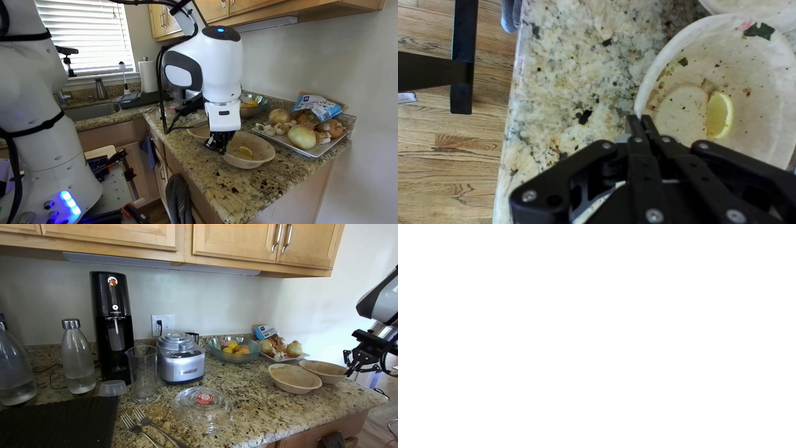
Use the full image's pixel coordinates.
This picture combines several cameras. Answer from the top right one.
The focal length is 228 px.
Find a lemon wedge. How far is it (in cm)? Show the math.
Location: (719, 115)
Edge pixels: (718, 138), (721, 92)
Apparent span = √((721 - 718)² + (138 - 92)²) = 46 px
True span ≈ 4.9 cm
Distance = focal length × true span / apparent span = 228 × 4.9 / 46 = 24.3 cm
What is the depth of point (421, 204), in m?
1.082
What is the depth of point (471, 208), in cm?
114.3
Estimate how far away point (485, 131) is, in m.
1.101
